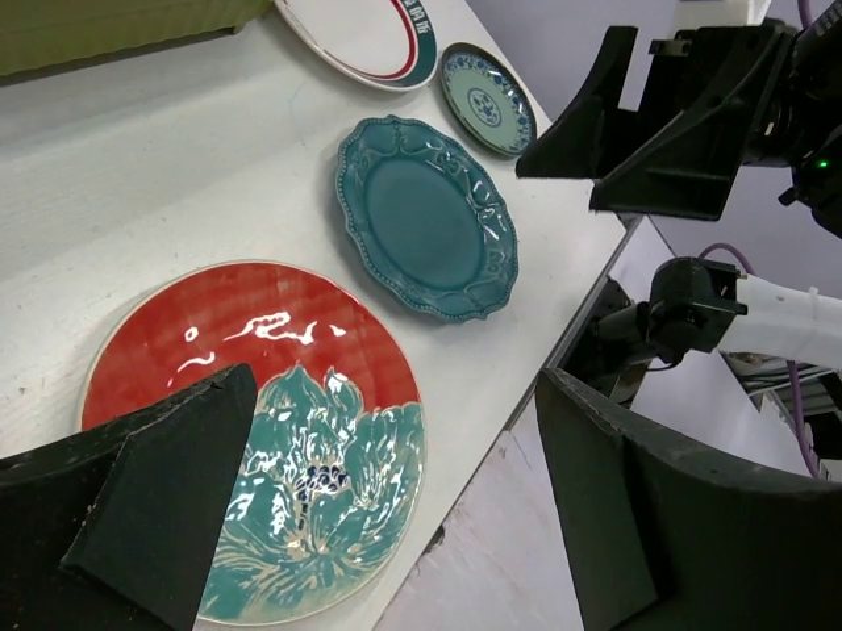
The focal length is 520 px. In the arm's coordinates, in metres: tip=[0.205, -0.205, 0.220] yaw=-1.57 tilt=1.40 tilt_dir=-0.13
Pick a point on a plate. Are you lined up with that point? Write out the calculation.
Plate: pixel (329, 480)
Spot straight below the gripper: (195, 479)
Error right in the picture ~ 0.081 m
Error up in the picture ~ 0.007 m
Picture right, in the arm's axes = (cos(yaw), sin(yaw)) = (cos(-1.57), sin(-1.57)) = (0.001, -1.000)
Picture up, in the arm's axes = (-sin(yaw), cos(yaw)) = (1.000, 0.001)
Move = error right * picture right + error up * picture up = 0.081 * (0.001, -1.000) + 0.007 * (1.000, 0.001) = (0.007, -0.081) m
Goal = tip + move = (0.205, -0.205) + (0.007, -0.081) = (0.212, -0.286) m
Distance to move = sqrt(0.007**2 + (-0.081)**2) = 0.081 m
Lined up (within 0.02 m)? 0.081 >= 0.02, so no
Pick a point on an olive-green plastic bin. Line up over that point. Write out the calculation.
Olive-green plastic bin: pixel (42, 32)
Spot straight below the gripper: (195, 479)
Error right in the picture ~ -0.138 m
Error up in the picture ~ 0.209 m
Picture right, in the arm's axes = (cos(yaw), sin(yaw)) = (cos(-1.57), sin(-1.57)) = (0.001, -1.000)
Picture up, in the arm's axes = (-sin(yaw), cos(yaw)) = (1.000, 0.001)
Move = error right * picture right + error up * picture up = -0.138 * (0.001, -1.000) + 0.209 * (1.000, 0.001) = (0.209, 0.138) m
Goal = tip + move = (0.205, -0.205) + (0.209, 0.138) = (0.414, -0.067) m
Distance to move = sqrt(0.209**2 + 0.138**2) = 0.250 m
Lined up before moving (within 0.02 m)? 0.250 >= 0.02, so no
